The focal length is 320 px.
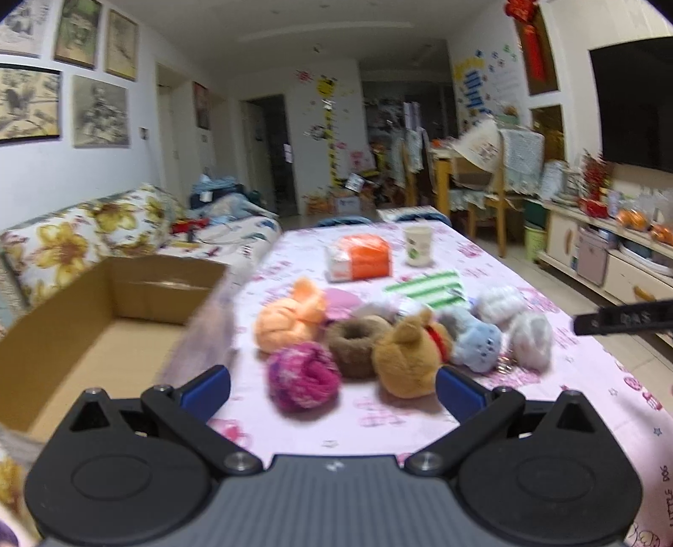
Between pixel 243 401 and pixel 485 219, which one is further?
pixel 485 219

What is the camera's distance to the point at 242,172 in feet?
13.020

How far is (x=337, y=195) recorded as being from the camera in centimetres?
406.2

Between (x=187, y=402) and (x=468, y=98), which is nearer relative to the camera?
(x=187, y=402)

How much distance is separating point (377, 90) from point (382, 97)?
0.142 meters

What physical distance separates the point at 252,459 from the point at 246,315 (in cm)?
46.3

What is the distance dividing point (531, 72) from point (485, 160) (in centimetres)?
84.7

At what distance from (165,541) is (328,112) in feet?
14.422

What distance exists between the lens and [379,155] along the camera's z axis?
157.23 inches

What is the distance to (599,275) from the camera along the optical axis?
107.9 centimetres

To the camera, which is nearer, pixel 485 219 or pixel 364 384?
pixel 364 384

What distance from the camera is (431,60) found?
3568 millimetres

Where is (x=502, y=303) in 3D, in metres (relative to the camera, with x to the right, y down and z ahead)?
(0.216, 0.036, 0.372)

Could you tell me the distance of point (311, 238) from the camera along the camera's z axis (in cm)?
97.8

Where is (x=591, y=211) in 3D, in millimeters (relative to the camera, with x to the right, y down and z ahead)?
(1187, -316, 1103)

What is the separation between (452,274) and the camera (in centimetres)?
43.1

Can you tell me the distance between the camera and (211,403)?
4.34 inches

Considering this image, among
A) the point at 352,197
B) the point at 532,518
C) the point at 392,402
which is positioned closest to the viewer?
the point at 532,518

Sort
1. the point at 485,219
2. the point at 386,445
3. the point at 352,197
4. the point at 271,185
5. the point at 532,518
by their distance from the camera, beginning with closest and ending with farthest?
the point at 532,518 < the point at 386,445 < the point at 485,219 < the point at 352,197 < the point at 271,185

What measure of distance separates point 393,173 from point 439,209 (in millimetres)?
2013

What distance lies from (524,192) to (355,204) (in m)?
2.531

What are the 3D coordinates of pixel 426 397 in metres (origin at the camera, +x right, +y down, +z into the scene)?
(0.088, 0.119, 0.283)

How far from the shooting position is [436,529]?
3.8 cm
